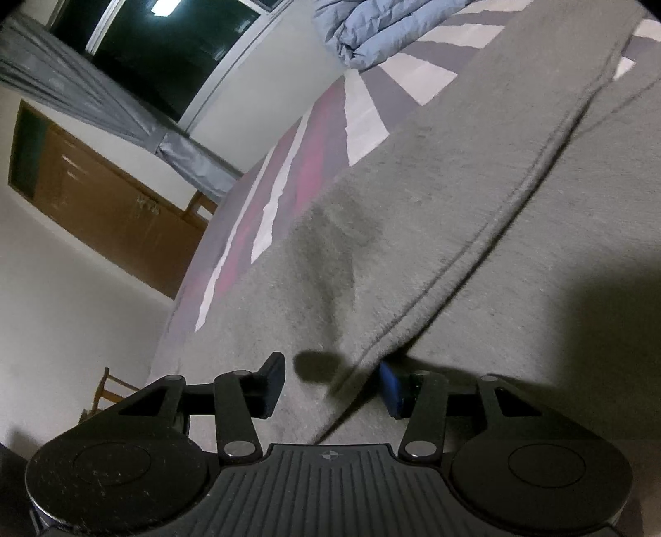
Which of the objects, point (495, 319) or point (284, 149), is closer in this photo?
point (495, 319)

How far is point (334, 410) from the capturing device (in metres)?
0.133

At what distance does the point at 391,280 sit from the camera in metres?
0.146

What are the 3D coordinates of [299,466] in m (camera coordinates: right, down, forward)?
(-0.006, 0.036, 0.053)

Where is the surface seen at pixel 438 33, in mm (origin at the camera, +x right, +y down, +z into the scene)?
(182, -425, 366)

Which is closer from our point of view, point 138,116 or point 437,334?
point 437,334

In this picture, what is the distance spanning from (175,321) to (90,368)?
5.421 ft

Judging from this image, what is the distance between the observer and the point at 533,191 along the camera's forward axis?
0.110 m

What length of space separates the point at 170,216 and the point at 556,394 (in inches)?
81.30

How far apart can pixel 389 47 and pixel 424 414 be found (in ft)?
2.145

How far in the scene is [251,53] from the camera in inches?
45.78

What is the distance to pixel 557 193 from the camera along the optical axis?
4.29 inches

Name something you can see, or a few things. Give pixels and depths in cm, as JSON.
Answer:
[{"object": "grey pants", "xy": [434, 231], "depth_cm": 14.1}, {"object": "chair", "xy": [108, 394], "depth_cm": 142.1}, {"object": "wooden wardrobe", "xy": [108, 207], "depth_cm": 167.3}]

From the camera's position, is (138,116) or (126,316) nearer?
(138,116)

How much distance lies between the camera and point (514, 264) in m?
0.106

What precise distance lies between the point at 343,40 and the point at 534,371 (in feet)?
2.203

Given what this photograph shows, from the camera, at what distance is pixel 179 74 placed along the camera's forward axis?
1229 mm

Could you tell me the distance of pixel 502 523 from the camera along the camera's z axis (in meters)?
0.033
